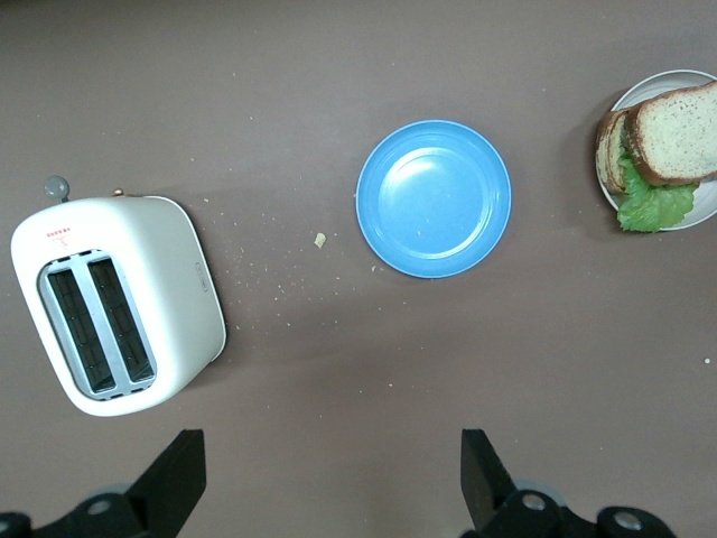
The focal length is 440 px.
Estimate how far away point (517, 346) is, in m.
0.609
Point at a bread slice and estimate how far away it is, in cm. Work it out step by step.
Position in the image: (670, 129)
Edges: (670, 91), (674, 184)
Span in pixels = √((674 − 670)² + (184 − 91)²) = 93 px
Real span ≈ 10.8 cm
Depth = focal length × real span ÷ span in pixels = 440 × 10.8 ÷ 93 = 51.1 cm
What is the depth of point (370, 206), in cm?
56.2
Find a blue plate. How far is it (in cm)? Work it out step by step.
Position in the image: (434, 184)
Edges: (433, 120), (433, 277)
Span in pixels = 277 − 120 = 157 px
Real span ≈ 19.9 cm
Depth = focal length × real span ÷ span in pixels = 440 × 19.9 ÷ 157 = 55.8 cm
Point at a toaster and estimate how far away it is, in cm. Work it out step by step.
Position in the image: (113, 271)
Edges: (86, 199), (159, 403)
Span in pixels = √((159 − 86)² + (403 − 199)²) = 217 px
Real span ≈ 21.4 cm
Depth = focal length × real span ÷ span in pixels = 440 × 21.4 ÷ 217 = 43.4 cm
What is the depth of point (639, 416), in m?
0.626
